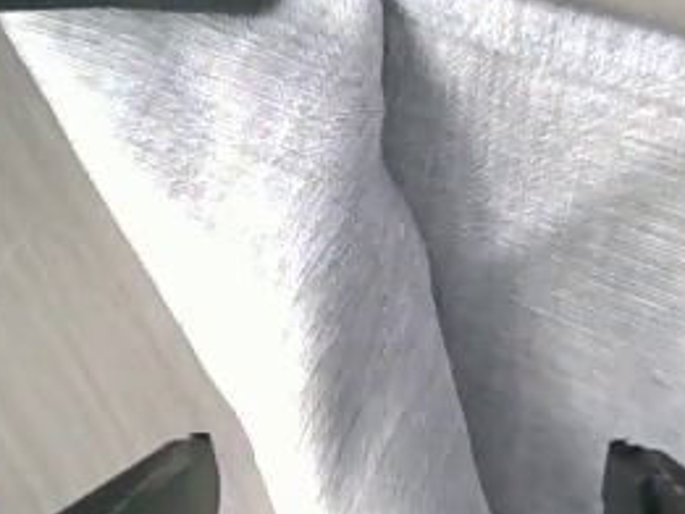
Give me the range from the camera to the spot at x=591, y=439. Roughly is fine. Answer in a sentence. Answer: It's roughly 18 cm from the lens.
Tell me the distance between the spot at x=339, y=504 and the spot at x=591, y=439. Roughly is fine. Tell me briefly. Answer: About 5 cm, straight-line.
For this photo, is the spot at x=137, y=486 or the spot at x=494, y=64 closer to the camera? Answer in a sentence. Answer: The spot at x=137, y=486 sits closer.
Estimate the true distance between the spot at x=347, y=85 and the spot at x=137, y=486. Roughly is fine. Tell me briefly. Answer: Estimated: 9 cm.
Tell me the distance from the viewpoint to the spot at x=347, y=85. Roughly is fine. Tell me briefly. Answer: Maybe 18 cm.
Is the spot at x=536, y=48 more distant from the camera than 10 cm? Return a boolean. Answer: True
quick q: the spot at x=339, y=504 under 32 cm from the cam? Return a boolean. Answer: True
